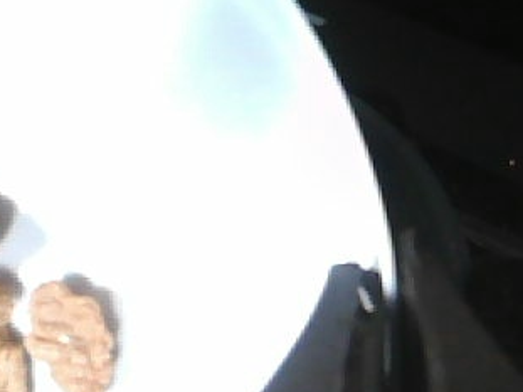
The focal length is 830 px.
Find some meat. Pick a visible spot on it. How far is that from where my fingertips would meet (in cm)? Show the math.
Where the fingertips would meet: at (394, 324), depth ≈ 11.7 cm
Meat: at (69, 335), depth ≈ 14.5 cm
Ahead = object depth - fingertip depth = 14.5 - 11.7 = 2.8 cm
Right of the fingertips ≈ -5.6 cm
Down from the fingertips ≈ 0.9 cm
Total distance = sqrt(ahead^2 + right^2 + down^2) = sqrt(2.8^2 + (-5.6)^2 + 0.9^2) = 6.3 cm
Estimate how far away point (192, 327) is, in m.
0.14
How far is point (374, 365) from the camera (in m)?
0.09
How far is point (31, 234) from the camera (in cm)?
14.9
